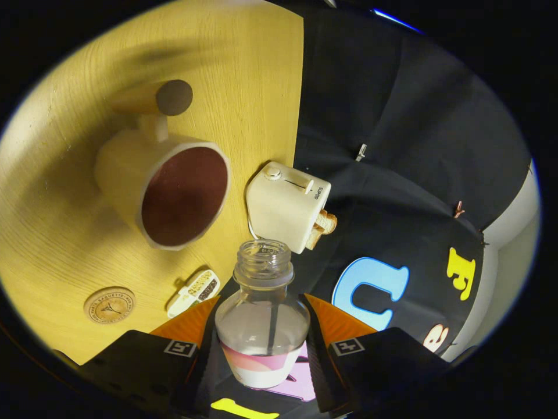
Q: Of the two, the spot at (253, 244) and the small white packet at pixel (194, 291), which one is farther back?
A: The small white packet at pixel (194, 291) is farther.
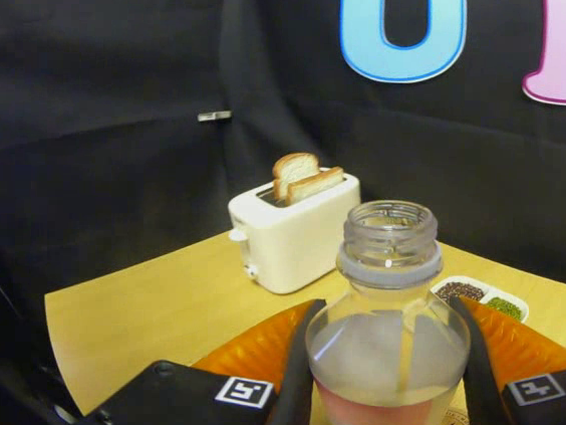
Q: Of the two, the spot at (516, 225) and the spot at (392, 393), which one is farther back?
A: The spot at (516, 225) is farther.
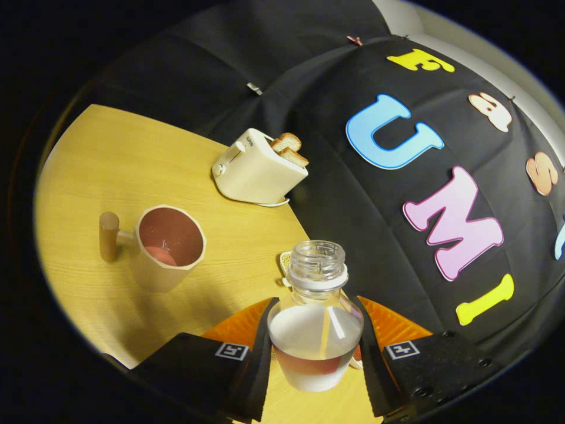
Q: Of the two, the toaster at pixel (258, 170) and the cup at pixel (168, 247), which one is farther back?
A: The toaster is farther.
